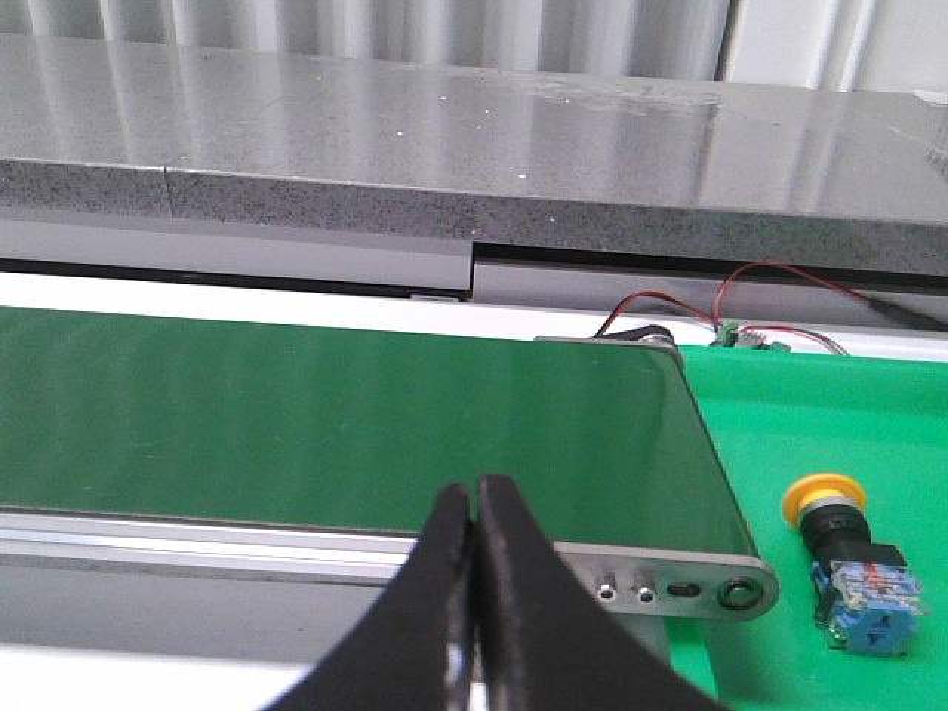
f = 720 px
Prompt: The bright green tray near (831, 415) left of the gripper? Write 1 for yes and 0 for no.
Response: 0

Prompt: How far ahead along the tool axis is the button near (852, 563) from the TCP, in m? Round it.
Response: 0.14m

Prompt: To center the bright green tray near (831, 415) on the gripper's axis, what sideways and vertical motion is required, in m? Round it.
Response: Right by 0.21m, down by 0.12m

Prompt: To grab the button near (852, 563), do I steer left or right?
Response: Right

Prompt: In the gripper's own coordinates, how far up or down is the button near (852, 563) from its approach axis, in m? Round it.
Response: Down by 0.12m

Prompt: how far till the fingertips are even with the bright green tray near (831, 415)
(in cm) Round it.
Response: 29cm

